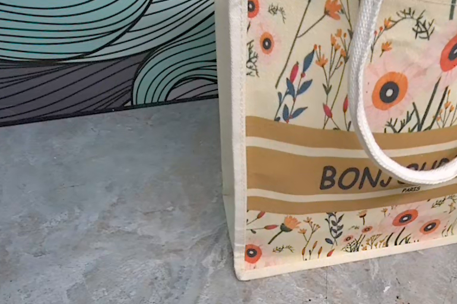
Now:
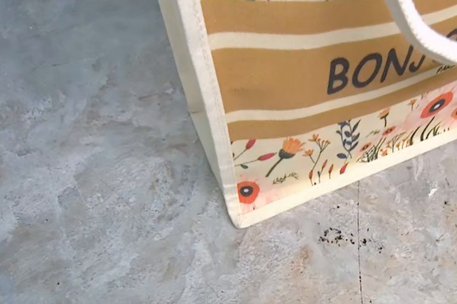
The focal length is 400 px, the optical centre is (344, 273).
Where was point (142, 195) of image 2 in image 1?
[142, 290]
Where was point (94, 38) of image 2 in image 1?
[109, 167]
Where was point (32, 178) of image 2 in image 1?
[45, 274]
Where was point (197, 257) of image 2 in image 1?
out of view
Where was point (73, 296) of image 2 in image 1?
out of view
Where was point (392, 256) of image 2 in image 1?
out of view
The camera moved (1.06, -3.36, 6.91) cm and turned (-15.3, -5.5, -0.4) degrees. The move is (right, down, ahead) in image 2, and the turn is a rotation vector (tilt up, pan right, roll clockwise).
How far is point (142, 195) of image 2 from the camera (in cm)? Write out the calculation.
Match in image 1: (142, 290)
Lens distortion: small, but non-square pixels can throw off triangulation
Estimated depth ~ 35.8 cm
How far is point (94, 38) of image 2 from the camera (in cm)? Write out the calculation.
Match in image 1: (109, 167)
Lens distortion: small, but non-square pixels can throw off triangulation
Estimated depth ~ 42.3 cm
